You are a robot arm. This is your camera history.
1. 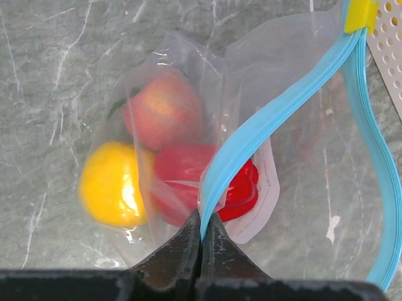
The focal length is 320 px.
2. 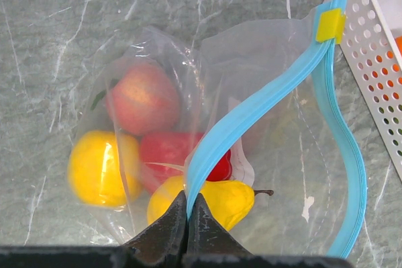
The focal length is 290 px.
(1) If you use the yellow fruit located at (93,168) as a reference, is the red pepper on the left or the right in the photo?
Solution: right
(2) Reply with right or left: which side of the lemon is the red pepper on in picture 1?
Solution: right
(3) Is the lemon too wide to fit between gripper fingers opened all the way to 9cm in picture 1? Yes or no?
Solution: no
